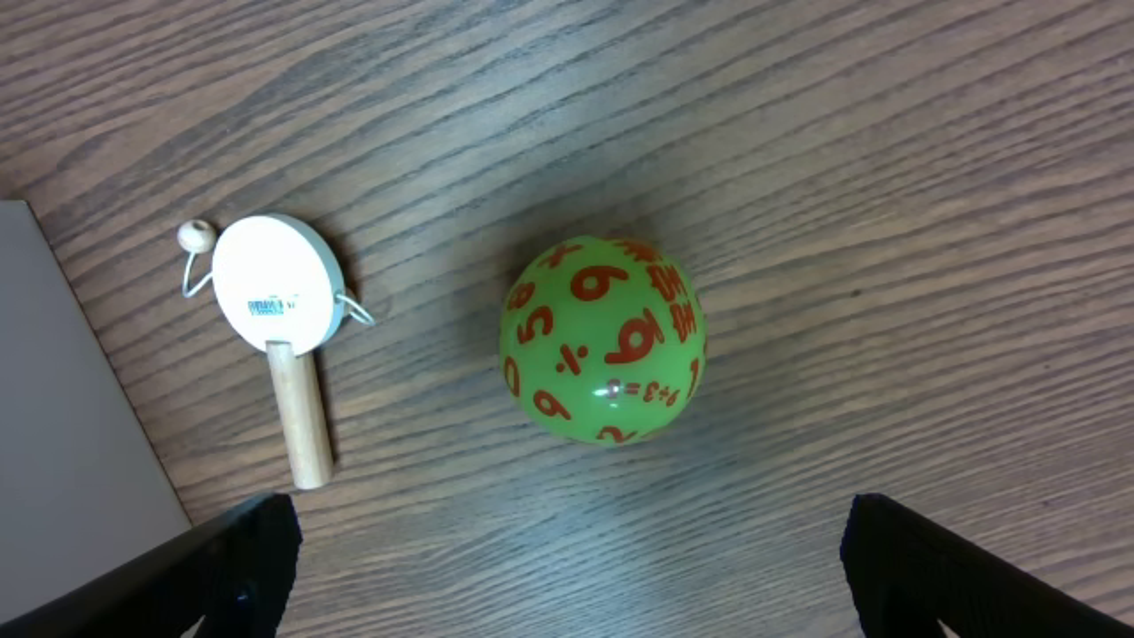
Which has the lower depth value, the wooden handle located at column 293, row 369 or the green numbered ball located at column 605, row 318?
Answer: The green numbered ball.
